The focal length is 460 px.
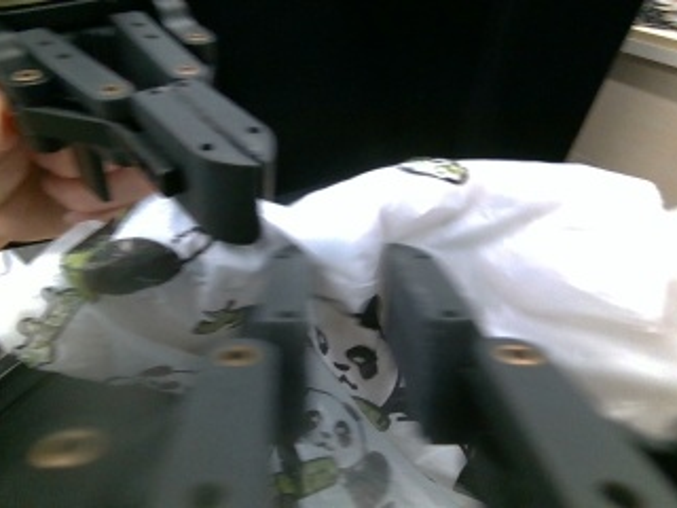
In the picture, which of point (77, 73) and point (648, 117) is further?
point (648, 117)

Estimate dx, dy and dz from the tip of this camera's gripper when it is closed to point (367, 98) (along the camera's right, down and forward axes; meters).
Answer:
(0.095, -0.543, 1.480)

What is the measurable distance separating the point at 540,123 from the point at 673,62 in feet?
1.265

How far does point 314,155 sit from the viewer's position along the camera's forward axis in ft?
5.336

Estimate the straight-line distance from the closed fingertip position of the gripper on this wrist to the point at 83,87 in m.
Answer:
0.099

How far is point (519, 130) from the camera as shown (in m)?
1.549

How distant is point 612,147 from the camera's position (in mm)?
1647

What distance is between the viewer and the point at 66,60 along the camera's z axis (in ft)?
0.461

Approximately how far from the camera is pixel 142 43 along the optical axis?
0.492ft

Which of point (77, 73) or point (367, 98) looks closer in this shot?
point (77, 73)

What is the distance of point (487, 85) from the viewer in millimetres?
1604

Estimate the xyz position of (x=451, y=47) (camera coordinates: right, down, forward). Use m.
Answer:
(0.394, -0.724, 1.634)

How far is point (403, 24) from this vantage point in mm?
1500

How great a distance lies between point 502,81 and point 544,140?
9.74 inches

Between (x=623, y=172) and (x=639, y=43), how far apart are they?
16.11 inches

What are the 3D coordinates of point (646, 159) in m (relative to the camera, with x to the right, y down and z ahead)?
(0.998, -0.307, 1.555)

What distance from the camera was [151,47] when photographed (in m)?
0.149

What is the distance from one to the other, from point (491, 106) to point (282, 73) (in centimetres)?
74.4

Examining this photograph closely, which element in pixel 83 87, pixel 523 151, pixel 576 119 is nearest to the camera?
pixel 83 87

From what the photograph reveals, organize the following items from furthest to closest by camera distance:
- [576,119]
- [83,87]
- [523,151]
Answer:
[523,151], [576,119], [83,87]

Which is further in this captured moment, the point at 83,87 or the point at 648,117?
the point at 648,117

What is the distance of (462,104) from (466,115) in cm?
4.7

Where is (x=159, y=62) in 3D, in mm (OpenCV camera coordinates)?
(-59, -63, 147)

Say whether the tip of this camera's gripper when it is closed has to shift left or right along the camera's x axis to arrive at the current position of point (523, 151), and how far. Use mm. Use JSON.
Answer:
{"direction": "right", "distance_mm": 610}

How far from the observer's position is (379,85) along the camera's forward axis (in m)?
1.587

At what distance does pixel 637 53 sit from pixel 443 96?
601mm
